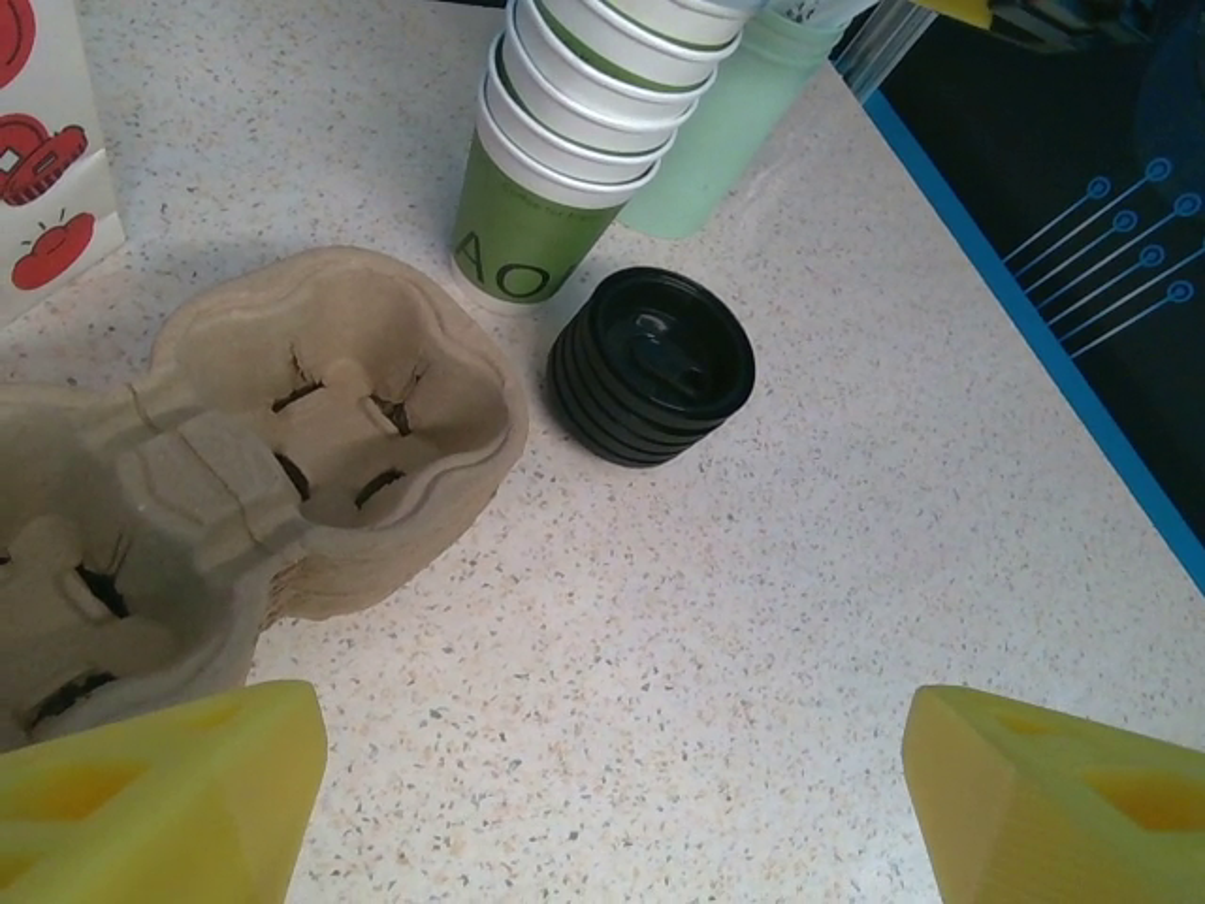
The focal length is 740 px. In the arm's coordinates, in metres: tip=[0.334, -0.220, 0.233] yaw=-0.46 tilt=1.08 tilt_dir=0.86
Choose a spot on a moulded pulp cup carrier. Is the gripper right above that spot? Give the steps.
Moulded pulp cup carrier: at (322, 403)
Going straight down, the gripper lands at: (355, 831)
Error right in the picture: about -0.046 m
Error up in the picture: about 0.135 m
Picture right, in the arm's axes = (cos(yaw), sin(yaw)) = (cos(-0.46), sin(-0.46)) = (0.896, -0.444)
Picture up, in the arm's axes = (-sin(yaw), cos(yaw)) = (0.444, 0.896)
Move = error right * picture right + error up * picture up = -0.046 * (0.896, -0.444) + 0.135 * (0.444, 0.896) = (0.019, 0.141) m
Goal = tip + move = (0.334, -0.220) + (0.019, 0.141) = (0.353, -0.079) m
Distance to move = sqrt(0.019^2 + 0.141^2) = 0.142 m
Lined up (within 0.02 m)? 0.142 >= 0.02, so no
